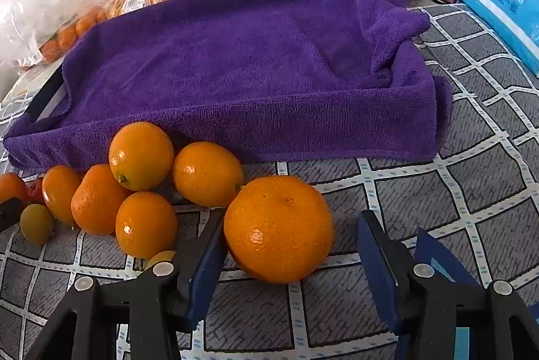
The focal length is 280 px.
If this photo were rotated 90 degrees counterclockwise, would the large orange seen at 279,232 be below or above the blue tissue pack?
below
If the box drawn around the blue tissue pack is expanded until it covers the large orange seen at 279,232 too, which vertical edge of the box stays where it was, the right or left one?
right
